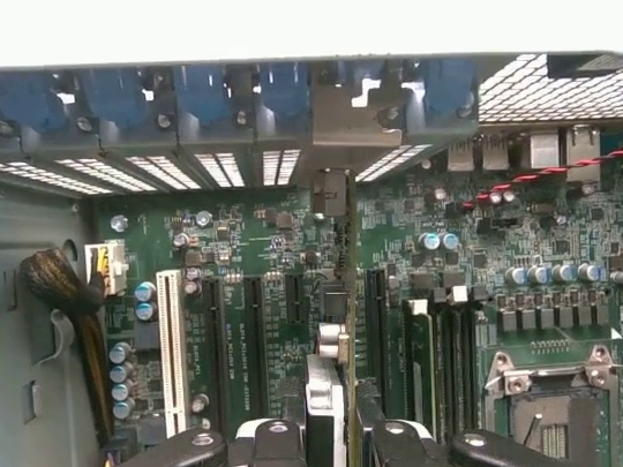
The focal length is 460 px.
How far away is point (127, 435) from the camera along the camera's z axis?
21.3 centimetres

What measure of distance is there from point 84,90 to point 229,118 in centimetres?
3.5

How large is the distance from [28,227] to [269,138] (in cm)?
11.1

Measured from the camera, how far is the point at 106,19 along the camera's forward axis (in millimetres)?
79

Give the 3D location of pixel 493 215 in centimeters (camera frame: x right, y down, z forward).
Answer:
(9.5, -1.0, 24.1)

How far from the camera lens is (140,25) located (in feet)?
0.261

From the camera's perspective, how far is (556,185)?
0.245 meters

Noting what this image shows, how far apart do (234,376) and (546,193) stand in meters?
0.190

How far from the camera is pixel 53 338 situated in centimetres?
18.2

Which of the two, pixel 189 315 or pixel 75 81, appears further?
pixel 189 315

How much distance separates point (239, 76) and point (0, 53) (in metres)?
0.054

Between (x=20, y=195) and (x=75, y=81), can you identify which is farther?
(x=20, y=195)

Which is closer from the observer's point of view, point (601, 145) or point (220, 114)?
point (220, 114)

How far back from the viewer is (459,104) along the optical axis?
12.0cm

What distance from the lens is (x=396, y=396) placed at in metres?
0.233

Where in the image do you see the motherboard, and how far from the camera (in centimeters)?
(280, 245), 23.1 centimeters

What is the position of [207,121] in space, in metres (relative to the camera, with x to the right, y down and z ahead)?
(-0.027, -0.029, 0.118)

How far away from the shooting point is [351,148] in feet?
0.429

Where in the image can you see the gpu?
(325, 416)
